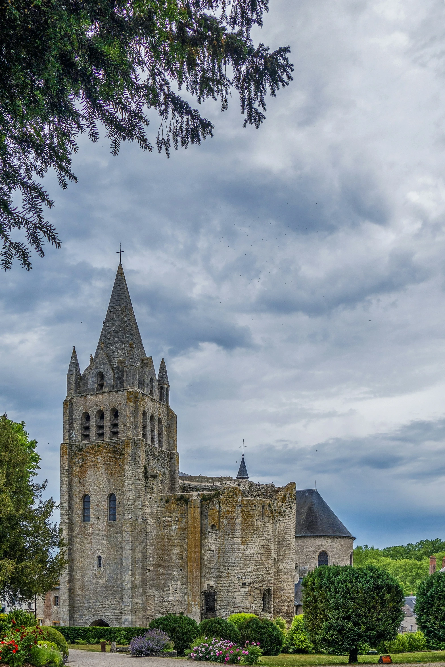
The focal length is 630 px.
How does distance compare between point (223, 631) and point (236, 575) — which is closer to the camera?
point (223, 631)

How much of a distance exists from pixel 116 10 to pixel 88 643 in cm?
3537

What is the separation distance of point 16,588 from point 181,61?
23914 mm

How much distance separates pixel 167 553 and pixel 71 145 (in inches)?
1343

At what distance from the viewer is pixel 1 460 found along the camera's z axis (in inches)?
1032

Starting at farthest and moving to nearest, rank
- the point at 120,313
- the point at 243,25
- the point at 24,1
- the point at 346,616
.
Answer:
the point at 120,313 → the point at 346,616 → the point at 243,25 → the point at 24,1

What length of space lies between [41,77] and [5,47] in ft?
2.34

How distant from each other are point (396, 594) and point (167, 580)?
17.4 meters

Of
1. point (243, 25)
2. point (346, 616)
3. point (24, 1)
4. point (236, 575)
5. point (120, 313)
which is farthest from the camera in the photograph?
point (120, 313)

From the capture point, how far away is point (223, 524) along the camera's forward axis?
3797 centimetres

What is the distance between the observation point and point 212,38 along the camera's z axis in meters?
9.49

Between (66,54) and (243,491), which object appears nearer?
(66,54)

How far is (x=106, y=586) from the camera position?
3925 cm

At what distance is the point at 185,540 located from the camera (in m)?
38.9

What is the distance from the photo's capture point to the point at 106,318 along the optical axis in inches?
1816

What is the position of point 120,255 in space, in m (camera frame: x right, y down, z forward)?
(-7.65, -5.87, 47.38)

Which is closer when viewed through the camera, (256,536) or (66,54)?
(66,54)

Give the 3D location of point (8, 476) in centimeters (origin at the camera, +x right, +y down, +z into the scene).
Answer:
(-894, 598, 2636)

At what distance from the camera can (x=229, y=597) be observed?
120ft

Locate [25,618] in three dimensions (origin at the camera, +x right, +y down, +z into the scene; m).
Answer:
(-6.03, 8.75, 19.33)

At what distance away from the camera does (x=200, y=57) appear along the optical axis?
9672 mm

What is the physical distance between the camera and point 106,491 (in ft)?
133

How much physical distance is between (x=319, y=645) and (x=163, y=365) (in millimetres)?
25325
